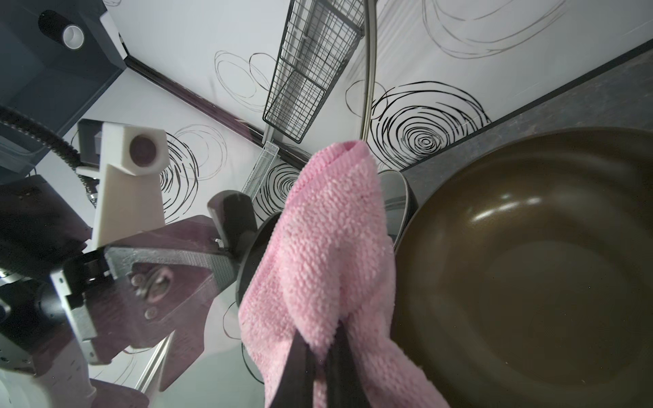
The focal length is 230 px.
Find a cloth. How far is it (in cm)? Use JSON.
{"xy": [328, 240], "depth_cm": 8.4}
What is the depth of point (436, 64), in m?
0.44
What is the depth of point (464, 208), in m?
0.35
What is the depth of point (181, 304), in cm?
14.9
